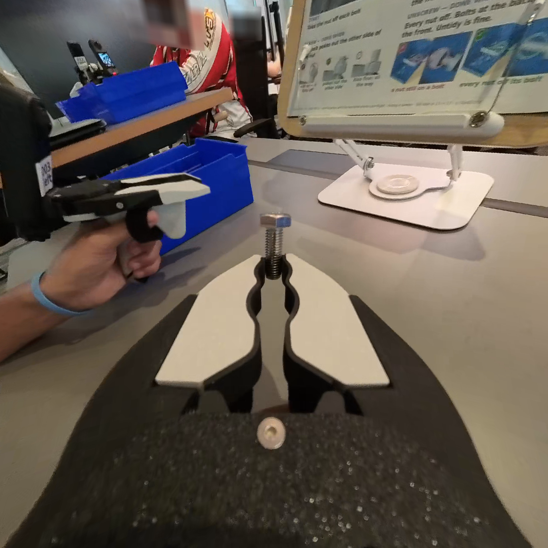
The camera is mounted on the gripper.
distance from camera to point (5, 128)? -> 0.183m.
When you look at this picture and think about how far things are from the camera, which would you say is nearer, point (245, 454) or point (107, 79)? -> Point (245, 454).
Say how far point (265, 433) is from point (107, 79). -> 0.964m.
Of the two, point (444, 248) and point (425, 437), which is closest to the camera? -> Point (425, 437).
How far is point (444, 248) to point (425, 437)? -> 0.288m.
